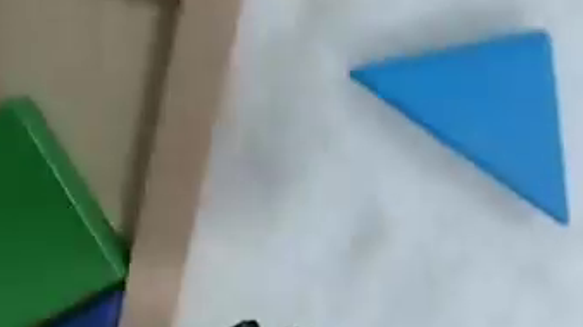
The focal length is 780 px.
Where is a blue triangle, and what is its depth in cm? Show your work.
Position in the image: (485, 97)
Opposite edges: (457, 150), (539, 31)
Size in pixels = sqrt((539 - 457)**2 + (150 - 31)**2) = 145 px
Physical size ~ 2.4 cm
Depth = focal length * physical size / size in pixels = 780 * 2.4 / 145 = 12.9 cm
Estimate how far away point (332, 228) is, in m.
0.148
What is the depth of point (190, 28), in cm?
12.9
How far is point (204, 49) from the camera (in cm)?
13.0
